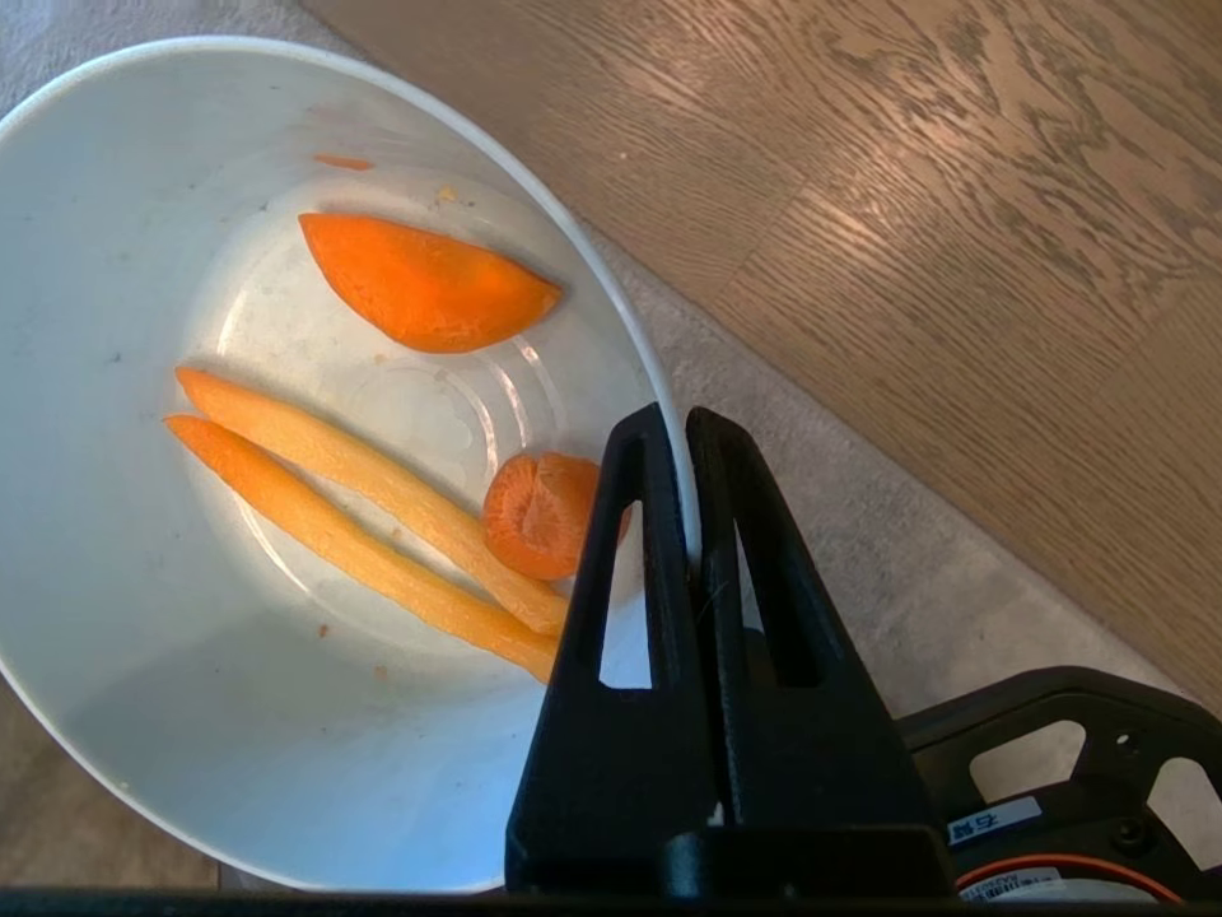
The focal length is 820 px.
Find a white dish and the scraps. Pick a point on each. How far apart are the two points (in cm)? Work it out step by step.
White dish: at (77, 422), depth ≈ 14.3 cm
Scraps: at (427, 285), depth ≈ 13.8 cm
Offset across the image ≈ 6.7 cm
Depth offset = 14.3 - 13.8 = 0.5 cm
Distance = √(offset across the image² + depth offset²) = √(6.7² + 0.5²) = 6.7 cm
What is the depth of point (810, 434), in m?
0.744
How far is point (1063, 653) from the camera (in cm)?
76.1
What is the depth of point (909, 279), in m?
0.708
